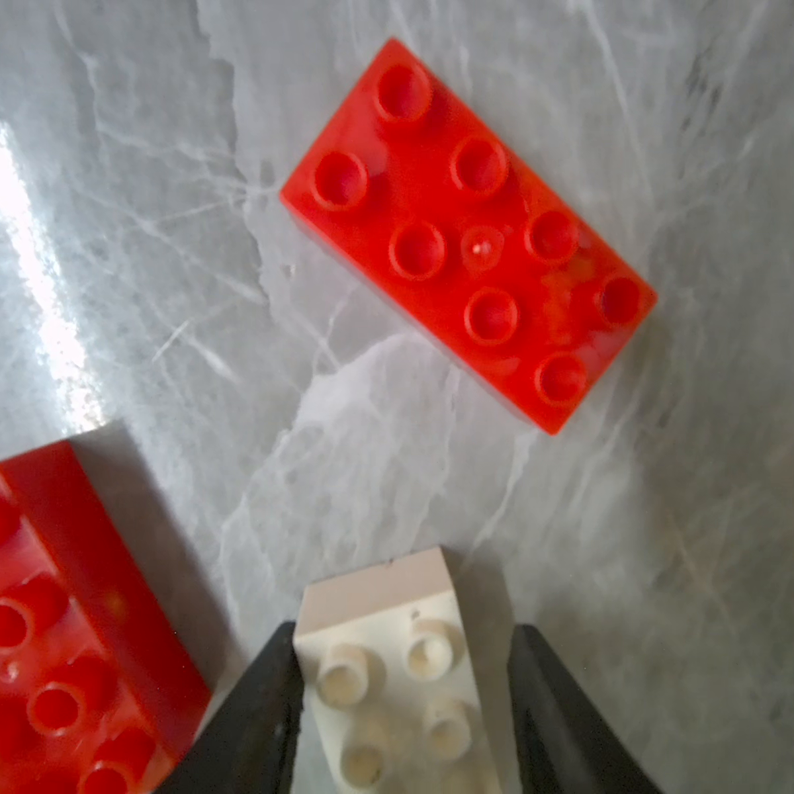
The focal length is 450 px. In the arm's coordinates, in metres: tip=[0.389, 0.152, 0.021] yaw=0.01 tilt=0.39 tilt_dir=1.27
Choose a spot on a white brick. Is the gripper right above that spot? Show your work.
White brick: pixel (381, 686)
Where the gripper would land: (409, 649)
Gap right in the picture ≈ -0.006 m
Gap up in the picture ≈ 0.001 m
Picture right, in the arm's axes = (cos(yaw), sin(yaw)) = (cos(0.01), sin(0.01)) = (1.000, 0.010)
Picture up, in the arm's axes = (-sin(yaw), cos(yaw)) = (-0.010, 1.000)
Move = gap right × picture right + gap up × picture up = -0.006 × (1.000, 0.010) + 0.001 × (-0.010, 1.000) = (-0.006, 0.001) m
Target = tip + move = (0.389, 0.152) + (-0.006, 0.001) = (0.383, 0.153) m
Distance to move = √((-0.006)² + 0.001²) = 0.006 m
Lined up (within 0.02 m)? 0.006 < 0.02, so yes
